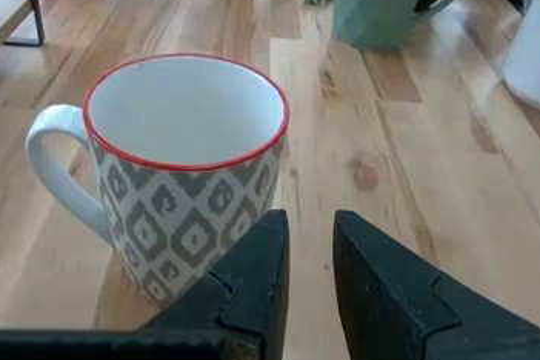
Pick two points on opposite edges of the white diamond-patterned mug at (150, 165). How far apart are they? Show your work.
True size: about 10.7 cm
Edge pixels: (88, 225), (252, 69)
Size in pixels = sqrt((252 - 88)^2 + (225 - 69)^2) = 226 px
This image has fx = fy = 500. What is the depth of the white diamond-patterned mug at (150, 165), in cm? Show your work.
Depth = focal length * true size / size in pixels = 500 * 10.7 / 226 = 23.7 cm
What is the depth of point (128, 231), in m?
0.207
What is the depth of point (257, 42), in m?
0.486
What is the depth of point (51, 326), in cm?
23.4
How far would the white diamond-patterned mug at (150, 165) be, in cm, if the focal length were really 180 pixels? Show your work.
Depth = focal length * true size / size in pixels = 180 * 10.7 / 226 = 8.5 cm
